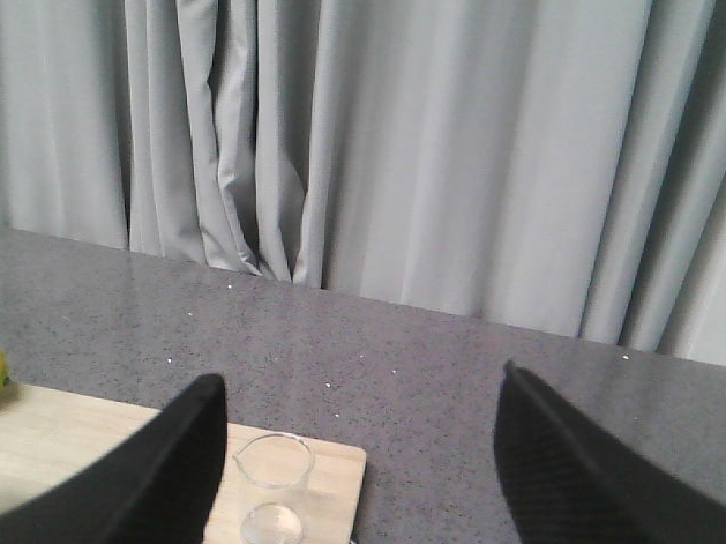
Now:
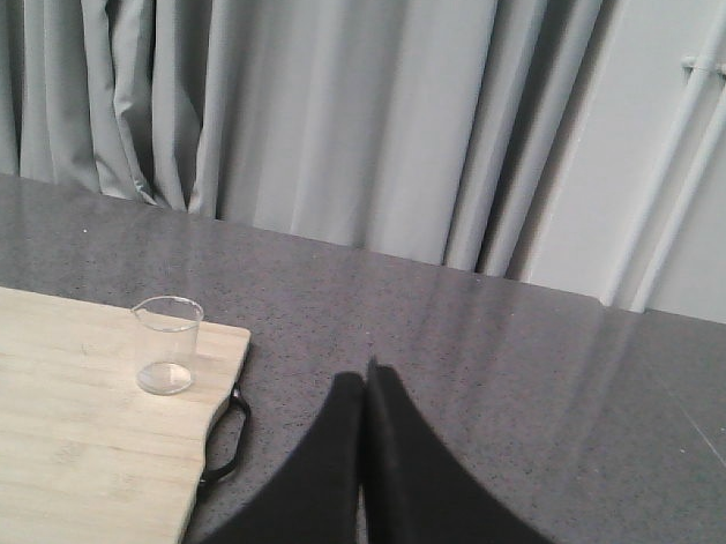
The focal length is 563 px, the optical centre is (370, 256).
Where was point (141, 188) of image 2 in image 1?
[246, 260]
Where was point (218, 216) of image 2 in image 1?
[324, 285]
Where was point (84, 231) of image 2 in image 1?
[189, 314]
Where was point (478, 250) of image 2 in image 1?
[623, 319]
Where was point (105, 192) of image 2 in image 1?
[211, 263]
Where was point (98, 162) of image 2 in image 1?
[204, 234]
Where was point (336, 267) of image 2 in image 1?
[455, 346]
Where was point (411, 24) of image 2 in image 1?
[536, 68]
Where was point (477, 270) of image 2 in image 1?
[621, 343]
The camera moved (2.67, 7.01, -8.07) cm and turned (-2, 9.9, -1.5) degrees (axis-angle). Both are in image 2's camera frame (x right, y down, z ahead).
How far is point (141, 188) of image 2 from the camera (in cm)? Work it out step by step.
Match in image 1: (246, 260)
Lens distortion: small
With the camera's turn undone = (246, 260) rotated by (2, -9.9, 1.5) degrees = (139, 235)
Parallax in y = 235 - 188 = 47 px
Pixels from centre = 235 - 256 = -21 px
Depth = (focal length * move down - pixels from centre * move ahead) / parallax = (563 * 7.01 - (-21) * (-8.07)) / 47 = (3946.63 - 169.47) / 47 = 3777.16 / 47 = 80.4 cm
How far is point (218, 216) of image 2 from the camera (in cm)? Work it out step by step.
Match in image 1: (324, 285)
Lens distortion: small
With the camera's turn undone = (324, 285) rotated by (2, -9.9, 1.5) degrees = (223, 263)
Parallax in y = 263 - 216 = 47 px
Pixels from centre = 263 - 256 = 7 px
Depth = (focal length * move down - pixels from centre * move ahead) / parallax = (563 * 7.01 - 7 * (-8.07)) / 47 = (3946.63 - (-56.49)) / 47 = 4003.12 / 47 = 85.2 cm
